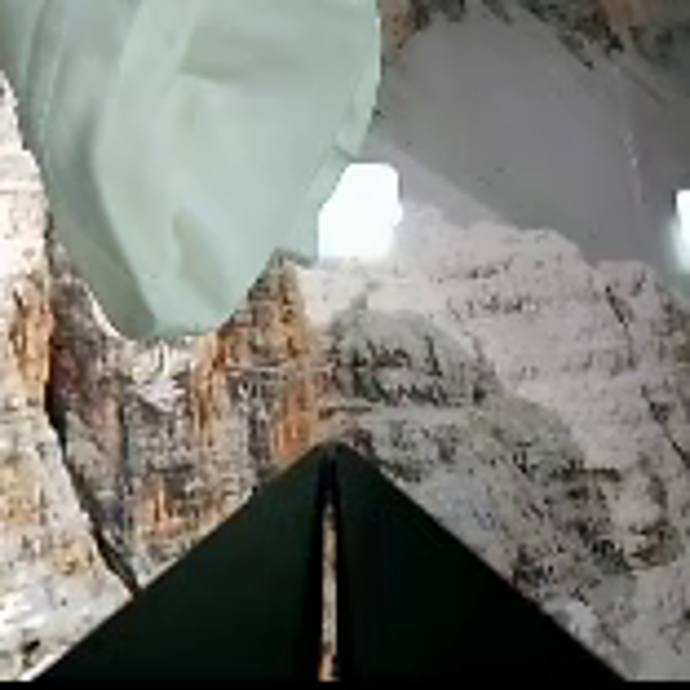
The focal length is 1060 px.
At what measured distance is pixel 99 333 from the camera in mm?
409

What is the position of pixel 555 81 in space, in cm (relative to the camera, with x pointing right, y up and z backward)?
(10.5, 13.2, -53.6)

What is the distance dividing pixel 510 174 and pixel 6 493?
0.28m

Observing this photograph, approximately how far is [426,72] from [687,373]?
0.640ft

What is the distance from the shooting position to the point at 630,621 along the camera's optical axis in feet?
1.59

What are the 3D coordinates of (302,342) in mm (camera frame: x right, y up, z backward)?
(-18, 1, -446)

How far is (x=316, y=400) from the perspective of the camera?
443mm

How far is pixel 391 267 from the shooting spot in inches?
18.74

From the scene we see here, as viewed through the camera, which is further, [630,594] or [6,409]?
[630,594]

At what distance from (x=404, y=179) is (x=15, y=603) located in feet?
0.81

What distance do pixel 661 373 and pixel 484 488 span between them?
11.9 centimetres

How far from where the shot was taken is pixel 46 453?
0.39 m

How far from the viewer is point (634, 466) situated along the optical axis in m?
0.50

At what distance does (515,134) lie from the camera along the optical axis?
1.704 ft

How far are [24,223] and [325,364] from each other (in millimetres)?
135

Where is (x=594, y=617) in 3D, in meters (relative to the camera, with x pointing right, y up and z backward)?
(0.110, -0.120, -0.476)

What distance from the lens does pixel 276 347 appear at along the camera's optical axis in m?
0.44

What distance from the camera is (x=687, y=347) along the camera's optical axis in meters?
0.54

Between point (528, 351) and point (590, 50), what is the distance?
170 millimetres
